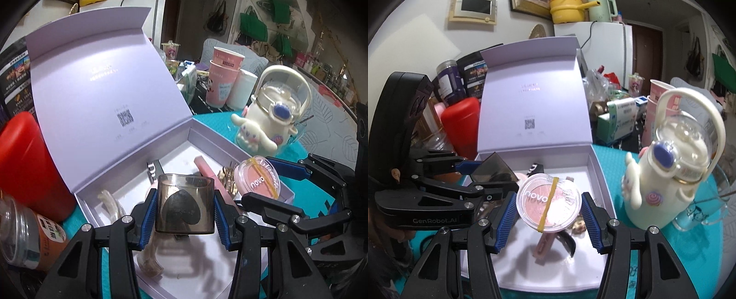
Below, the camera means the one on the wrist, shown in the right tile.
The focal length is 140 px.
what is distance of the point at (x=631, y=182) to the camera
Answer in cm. 14.3 cm
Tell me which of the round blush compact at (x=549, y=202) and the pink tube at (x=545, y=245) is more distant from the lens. the pink tube
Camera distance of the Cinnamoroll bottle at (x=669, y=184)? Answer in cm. 10.0 cm
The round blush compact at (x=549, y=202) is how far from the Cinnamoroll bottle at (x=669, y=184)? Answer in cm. 11.9 cm
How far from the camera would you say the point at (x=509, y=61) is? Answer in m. 0.279 m
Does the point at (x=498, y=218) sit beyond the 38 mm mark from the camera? yes
